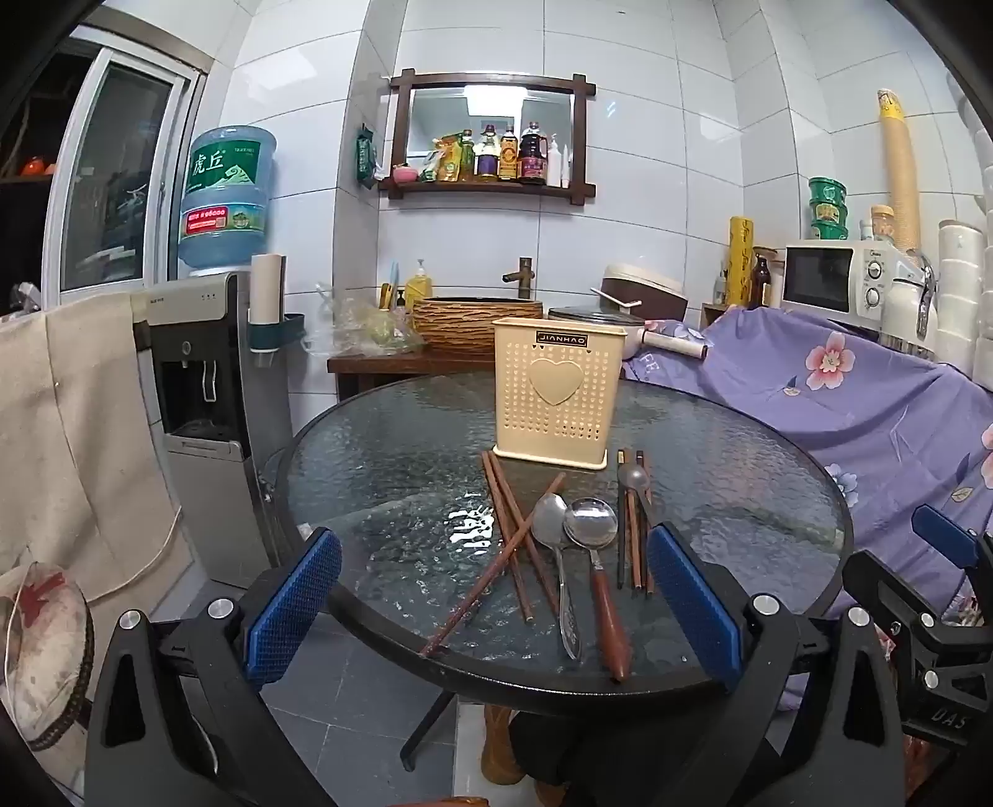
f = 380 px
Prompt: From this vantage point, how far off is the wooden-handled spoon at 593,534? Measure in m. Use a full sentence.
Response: The depth of the wooden-handled spoon at 593,534 is 0.289 metres.

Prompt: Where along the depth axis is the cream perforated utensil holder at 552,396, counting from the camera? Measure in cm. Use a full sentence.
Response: Along the camera's viewing axis, the cream perforated utensil holder at 552,396 is 40.8 centimetres out.

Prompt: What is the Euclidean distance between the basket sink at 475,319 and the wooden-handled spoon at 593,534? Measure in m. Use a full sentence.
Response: The wooden-handled spoon at 593,534 lies at a distance from the basket sink at 475,319 of about 0.764 metres.

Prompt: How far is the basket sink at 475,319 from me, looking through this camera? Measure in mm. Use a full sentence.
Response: The depth of the basket sink at 475,319 is 958 millimetres.

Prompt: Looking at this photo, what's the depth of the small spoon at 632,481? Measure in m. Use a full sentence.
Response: The distance between the lens and the small spoon at 632,481 is 0.369 metres.

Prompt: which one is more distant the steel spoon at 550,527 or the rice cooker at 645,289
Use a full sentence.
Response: Of the steel spoon at 550,527 and the rice cooker at 645,289, the one sitting further away is the rice cooker.

